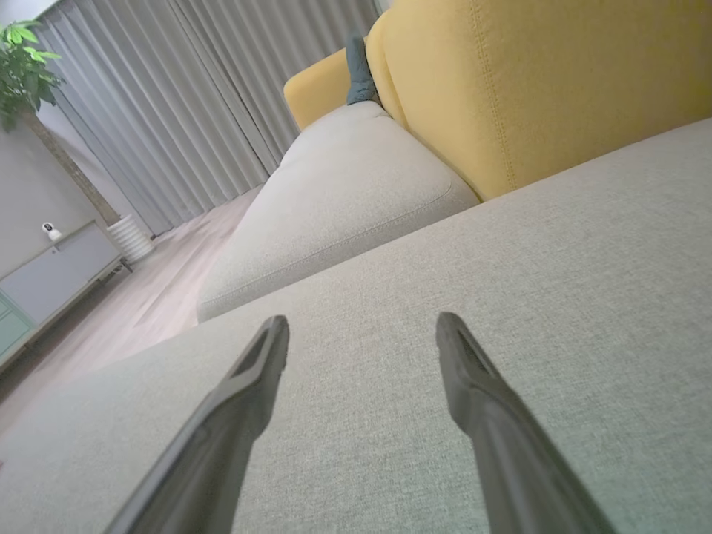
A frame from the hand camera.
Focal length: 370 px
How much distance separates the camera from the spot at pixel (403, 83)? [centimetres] 112.5 centimetres
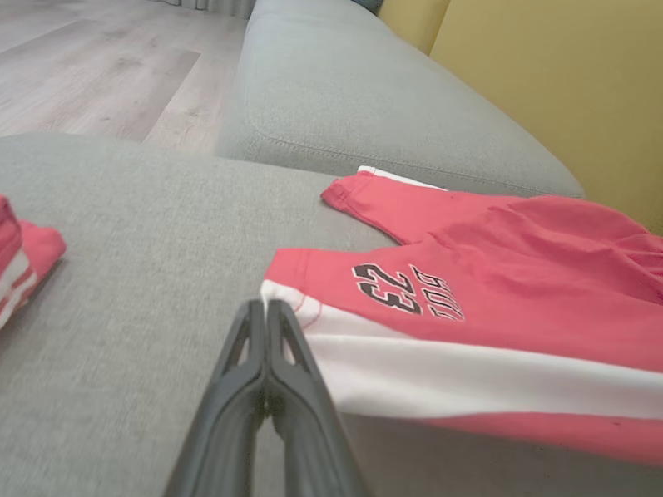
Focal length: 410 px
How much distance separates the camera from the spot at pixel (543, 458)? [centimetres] 18.8 centimetres
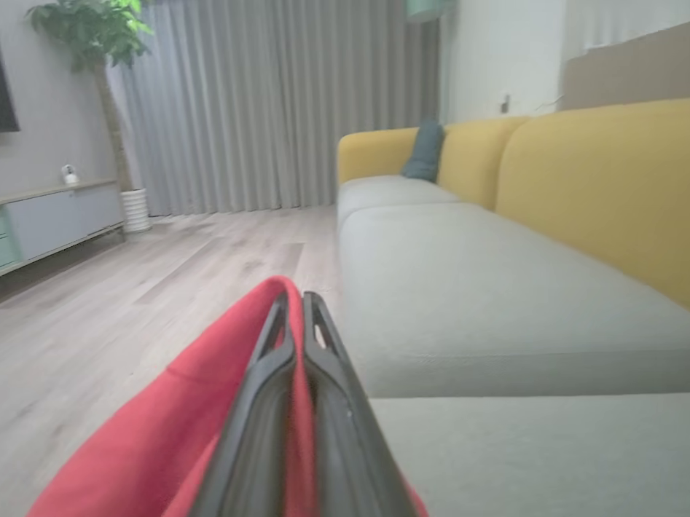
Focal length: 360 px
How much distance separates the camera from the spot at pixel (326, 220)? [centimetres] 300.8 centimetres
